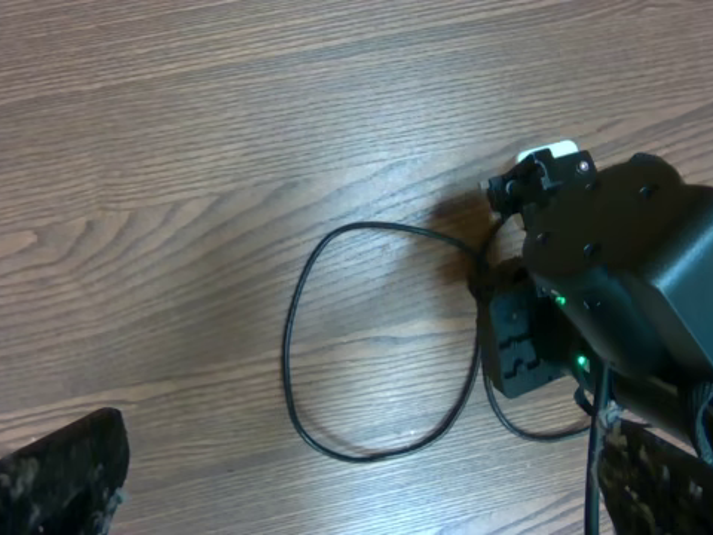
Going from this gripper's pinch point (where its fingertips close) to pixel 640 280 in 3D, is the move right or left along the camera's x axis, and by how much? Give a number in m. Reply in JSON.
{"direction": "right", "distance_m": 0.085}

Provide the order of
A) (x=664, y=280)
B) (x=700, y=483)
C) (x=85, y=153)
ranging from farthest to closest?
(x=85, y=153)
(x=664, y=280)
(x=700, y=483)

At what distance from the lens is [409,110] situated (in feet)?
1.180

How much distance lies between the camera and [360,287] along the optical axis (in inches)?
14.25

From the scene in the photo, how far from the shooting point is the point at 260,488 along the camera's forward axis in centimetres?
36.3

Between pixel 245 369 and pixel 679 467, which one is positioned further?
pixel 245 369

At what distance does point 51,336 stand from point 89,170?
0.122 m

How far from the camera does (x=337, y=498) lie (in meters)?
0.367

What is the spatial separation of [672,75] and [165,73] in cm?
38.7

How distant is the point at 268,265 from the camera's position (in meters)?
0.357

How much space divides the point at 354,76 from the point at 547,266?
9.55 inches

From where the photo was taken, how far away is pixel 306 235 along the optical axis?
358 millimetres

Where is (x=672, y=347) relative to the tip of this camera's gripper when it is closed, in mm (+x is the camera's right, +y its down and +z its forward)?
(104, -7, 62)

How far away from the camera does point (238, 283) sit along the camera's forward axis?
0.356 meters

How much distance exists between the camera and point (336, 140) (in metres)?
0.357

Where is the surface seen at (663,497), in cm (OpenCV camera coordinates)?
(4.9, 3.7, 7.4)

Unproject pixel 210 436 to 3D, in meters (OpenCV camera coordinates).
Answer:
(-0.108, 0.125, 0.359)

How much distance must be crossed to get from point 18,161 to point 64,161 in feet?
0.102

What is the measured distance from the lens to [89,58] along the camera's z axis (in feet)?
1.131

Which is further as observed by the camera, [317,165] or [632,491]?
[317,165]

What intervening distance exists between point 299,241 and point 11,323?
21.2 cm

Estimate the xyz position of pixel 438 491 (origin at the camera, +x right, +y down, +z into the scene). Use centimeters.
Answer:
(6.4, 17.4, 37.2)

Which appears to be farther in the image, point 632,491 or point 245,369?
point 245,369

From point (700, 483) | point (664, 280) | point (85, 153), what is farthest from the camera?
point (85, 153)

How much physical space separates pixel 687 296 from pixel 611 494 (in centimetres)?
8.0

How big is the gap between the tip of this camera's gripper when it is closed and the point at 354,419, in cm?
28.2

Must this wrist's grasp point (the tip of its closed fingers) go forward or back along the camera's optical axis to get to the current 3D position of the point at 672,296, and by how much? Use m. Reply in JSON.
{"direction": "forward", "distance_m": 0.045}
